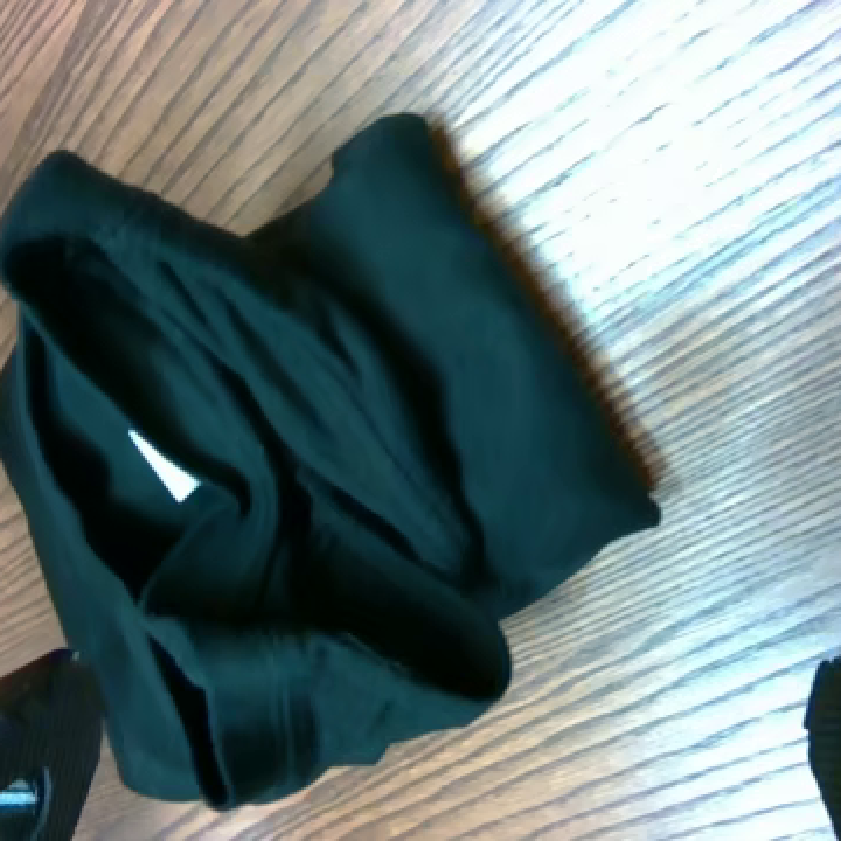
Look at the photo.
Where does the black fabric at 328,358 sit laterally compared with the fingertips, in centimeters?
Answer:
Roughly 3.2 centimeters to the left for the black fabric at 328,358.
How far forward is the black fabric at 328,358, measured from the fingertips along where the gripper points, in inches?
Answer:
Approximately 4.2 inches.
